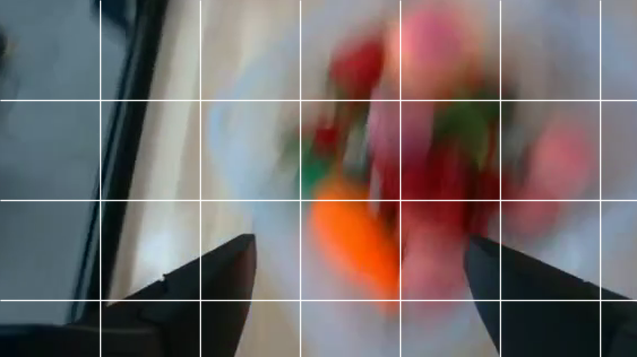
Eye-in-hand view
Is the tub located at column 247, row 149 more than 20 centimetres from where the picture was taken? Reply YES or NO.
YES
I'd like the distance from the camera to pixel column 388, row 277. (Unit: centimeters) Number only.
18.6
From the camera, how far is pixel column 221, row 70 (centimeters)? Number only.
33.6
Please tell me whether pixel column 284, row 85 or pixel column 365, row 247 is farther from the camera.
pixel column 284, row 85
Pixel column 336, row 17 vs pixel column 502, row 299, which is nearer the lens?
pixel column 502, row 299
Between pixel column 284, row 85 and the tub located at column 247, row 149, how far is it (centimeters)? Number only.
6.1
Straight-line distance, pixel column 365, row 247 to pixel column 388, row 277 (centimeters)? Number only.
1.9
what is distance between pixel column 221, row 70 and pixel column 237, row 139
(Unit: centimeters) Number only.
7.7
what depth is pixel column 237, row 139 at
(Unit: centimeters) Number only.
30.3
